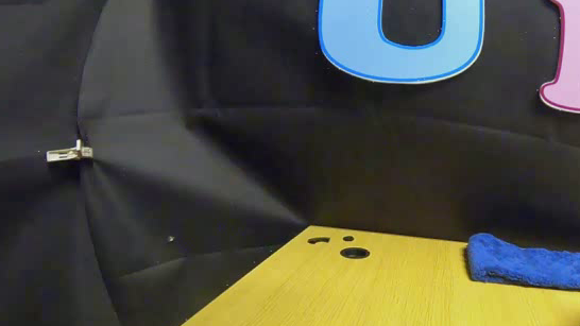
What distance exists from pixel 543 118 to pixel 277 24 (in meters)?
0.530

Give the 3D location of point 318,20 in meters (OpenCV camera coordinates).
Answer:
(0.035, -0.309, 0.586)

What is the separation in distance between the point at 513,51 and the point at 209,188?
670mm

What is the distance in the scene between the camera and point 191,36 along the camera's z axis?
682mm

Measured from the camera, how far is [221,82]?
0.692 meters

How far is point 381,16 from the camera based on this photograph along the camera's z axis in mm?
547

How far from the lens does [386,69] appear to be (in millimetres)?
566

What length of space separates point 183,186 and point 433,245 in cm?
54.6

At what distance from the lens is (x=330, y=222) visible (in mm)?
720

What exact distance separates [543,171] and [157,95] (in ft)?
2.601

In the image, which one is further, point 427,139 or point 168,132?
point 168,132

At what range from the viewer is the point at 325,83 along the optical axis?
624 mm

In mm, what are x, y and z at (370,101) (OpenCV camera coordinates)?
(140, -133, 605)

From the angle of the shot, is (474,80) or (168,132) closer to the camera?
(474,80)

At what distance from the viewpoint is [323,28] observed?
58.6 cm

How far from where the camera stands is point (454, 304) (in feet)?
1.253

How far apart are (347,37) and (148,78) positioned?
418 millimetres

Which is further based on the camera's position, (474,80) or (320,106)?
(320,106)

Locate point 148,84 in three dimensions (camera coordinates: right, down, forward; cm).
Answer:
(-31.3, -21.1, 68.2)

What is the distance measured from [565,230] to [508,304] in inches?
11.40

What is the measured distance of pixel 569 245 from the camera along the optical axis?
1.630ft
